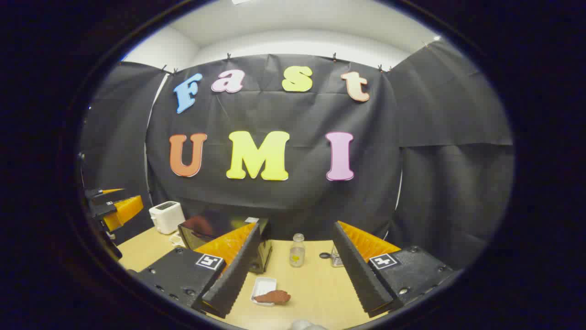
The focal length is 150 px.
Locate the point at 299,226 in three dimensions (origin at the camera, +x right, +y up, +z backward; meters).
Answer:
(0.040, -0.393, -0.834)

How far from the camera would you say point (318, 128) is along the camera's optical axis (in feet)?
2.67

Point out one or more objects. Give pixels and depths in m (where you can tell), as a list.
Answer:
- small white tray [263,288]
- oven [214,234]: 0.424 m
- small glass jar [297,250]

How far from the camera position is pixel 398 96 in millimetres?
727

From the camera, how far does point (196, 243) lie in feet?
1.38

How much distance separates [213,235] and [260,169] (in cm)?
49.7

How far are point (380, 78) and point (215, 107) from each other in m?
1.23

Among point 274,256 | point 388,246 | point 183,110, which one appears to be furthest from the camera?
point 183,110

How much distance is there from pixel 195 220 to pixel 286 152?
62.3 centimetres

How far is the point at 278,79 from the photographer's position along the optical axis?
80.5 cm

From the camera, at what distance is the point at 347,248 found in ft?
0.31

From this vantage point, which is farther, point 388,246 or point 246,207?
point 246,207

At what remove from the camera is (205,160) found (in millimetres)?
808

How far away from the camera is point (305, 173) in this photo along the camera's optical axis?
2.693 ft

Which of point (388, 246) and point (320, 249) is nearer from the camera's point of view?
point (388, 246)

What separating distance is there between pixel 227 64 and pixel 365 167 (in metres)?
1.30

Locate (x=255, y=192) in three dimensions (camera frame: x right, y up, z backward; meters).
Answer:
(-0.215, -0.151, -0.824)

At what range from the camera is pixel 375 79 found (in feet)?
2.54
